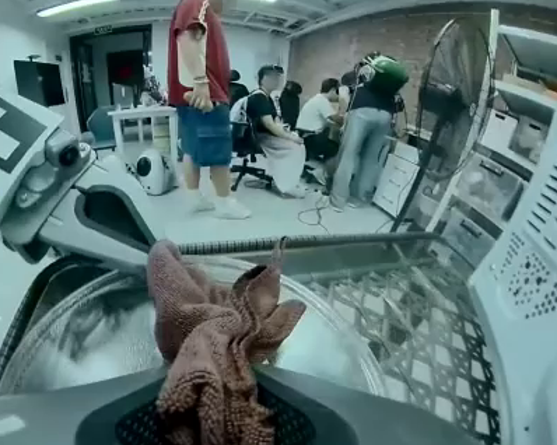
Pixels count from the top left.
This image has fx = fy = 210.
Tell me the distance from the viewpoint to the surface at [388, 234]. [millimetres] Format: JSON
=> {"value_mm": 323}
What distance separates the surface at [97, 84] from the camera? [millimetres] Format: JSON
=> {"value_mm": 3750}
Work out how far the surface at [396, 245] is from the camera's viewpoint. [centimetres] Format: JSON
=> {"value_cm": 32.3}
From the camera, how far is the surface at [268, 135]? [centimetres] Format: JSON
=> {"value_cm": 191.9}
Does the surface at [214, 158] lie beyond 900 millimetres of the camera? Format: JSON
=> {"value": true}
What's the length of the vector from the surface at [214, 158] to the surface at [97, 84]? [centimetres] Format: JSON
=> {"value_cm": 570.5}
